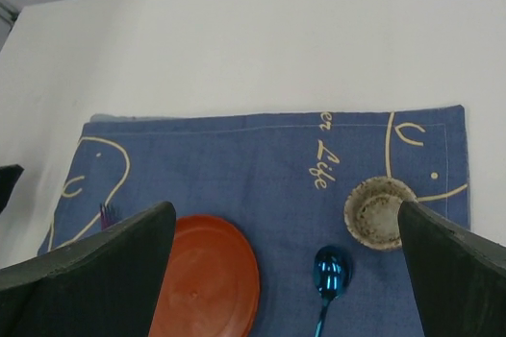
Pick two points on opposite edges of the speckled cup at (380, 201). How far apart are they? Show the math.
Real size ≈ 7.1 cm
Opposite edges: (366, 246), (388, 177)
Size in pixels = √((388 − 366)² + (246 − 177)²) = 72 px
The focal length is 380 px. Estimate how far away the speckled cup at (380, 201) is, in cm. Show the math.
Depth = focal length × real size ÷ size in pixels = 380 × 7.1 ÷ 72 = 37.5 cm
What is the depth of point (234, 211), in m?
0.45
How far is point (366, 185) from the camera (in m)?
0.39
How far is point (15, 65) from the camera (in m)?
0.72
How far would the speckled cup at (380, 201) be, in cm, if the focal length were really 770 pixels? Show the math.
Depth = focal length × real size ÷ size in pixels = 770 × 7.1 ÷ 72 = 75.9 cm
